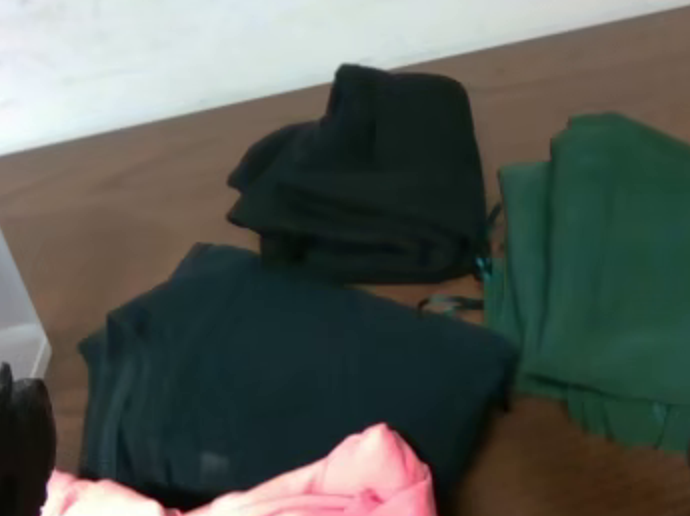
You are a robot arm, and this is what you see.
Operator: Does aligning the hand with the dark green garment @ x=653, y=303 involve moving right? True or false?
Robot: True
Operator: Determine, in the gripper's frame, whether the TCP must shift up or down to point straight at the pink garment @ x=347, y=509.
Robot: Down
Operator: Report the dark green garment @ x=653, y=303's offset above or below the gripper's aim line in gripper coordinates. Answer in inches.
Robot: 3.0 in down
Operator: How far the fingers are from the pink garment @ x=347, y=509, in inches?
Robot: 5.1 in
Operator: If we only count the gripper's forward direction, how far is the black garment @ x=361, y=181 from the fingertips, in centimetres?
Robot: 25.7 cm
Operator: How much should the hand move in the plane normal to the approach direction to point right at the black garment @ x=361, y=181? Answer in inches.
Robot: 0.3 in left, then 2.7 in down
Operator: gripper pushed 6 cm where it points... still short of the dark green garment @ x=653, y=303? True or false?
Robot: True
